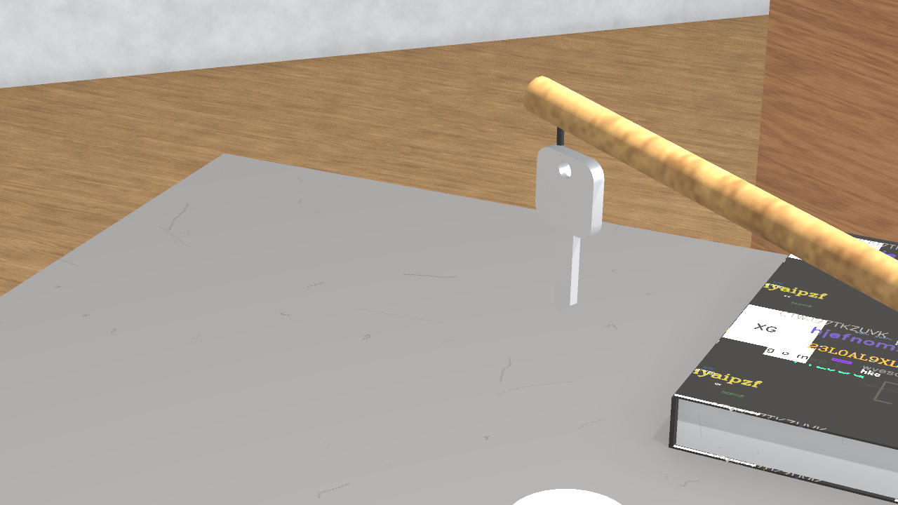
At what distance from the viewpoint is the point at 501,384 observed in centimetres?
84.4

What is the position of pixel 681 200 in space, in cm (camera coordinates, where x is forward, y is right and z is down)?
(329.2, 40.3, -9.1)

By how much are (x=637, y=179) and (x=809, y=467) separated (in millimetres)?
2623

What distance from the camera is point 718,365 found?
80.8 cm

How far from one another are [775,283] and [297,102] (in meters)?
2.902

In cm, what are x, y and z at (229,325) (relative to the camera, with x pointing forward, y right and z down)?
(89.6, -10.4, 3.5)

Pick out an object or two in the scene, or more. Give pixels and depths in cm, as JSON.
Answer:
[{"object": "key", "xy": [569, 211], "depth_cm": 42.7}]

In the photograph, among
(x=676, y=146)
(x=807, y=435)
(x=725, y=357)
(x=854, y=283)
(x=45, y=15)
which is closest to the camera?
(x=854, y=283)

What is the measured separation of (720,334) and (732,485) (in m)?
0.135

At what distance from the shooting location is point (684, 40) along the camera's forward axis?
410.8 cm

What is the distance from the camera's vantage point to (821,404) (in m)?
0.777

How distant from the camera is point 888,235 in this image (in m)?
2.308

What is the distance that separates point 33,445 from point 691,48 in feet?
11.087

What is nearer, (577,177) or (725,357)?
(577,177)

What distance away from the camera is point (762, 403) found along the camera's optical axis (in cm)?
77.7

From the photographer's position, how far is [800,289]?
2.878ft

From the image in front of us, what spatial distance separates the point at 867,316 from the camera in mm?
851

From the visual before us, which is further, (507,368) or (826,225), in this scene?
(507,368)
